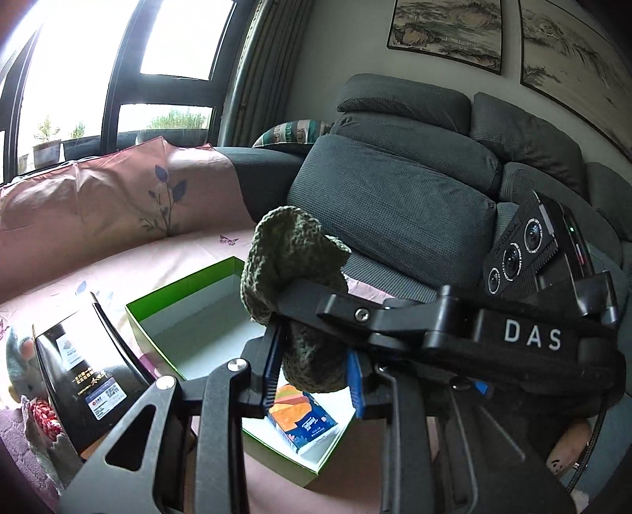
Need depth of the pink sheet at pixel [119, 257] from the camera. Round it. Reply in plain English. I'd say 38 centimeters.
The spot at [243, 250] and the spot at [258, 176]: which is further from the camera? Reply in plain English. The more distant is the spot at [258, 176].
depth of the spot at [226, 95]
Round it. Reply in plain English. Roughly 110 centimeters.
Figure out whether the spot at [501, 134] or the open green box at pixel [178, 289] is nearer the camera. Reply in plain English. Looks like the open green box at pixel [178, 289].
Work out how far the spot at [136, 353] is from the camera's viewpoint. Round it. Reply in plain English. It's 23 centimeters away.
From where this photo was taken, how far away is the spot at [285, 427]? Round it. Reply in plain English. About 19 centimeters.
In this picture, how far from the camera is the spot at [309, 409]? Round it. Reply in plain English. Looks like 21 centimeters.
